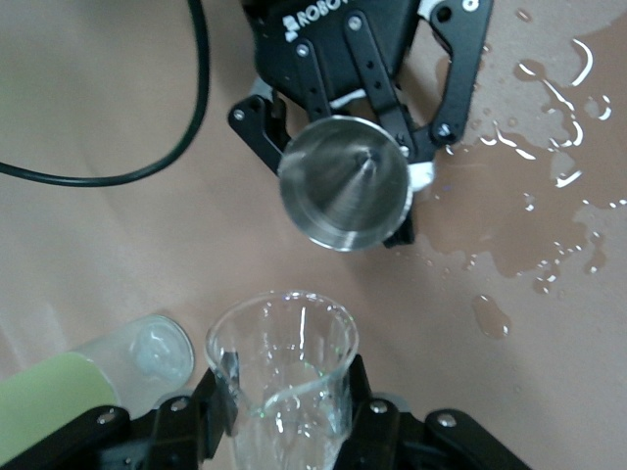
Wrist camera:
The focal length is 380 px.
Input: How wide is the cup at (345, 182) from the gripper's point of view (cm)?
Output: Approximately 5.2cm.
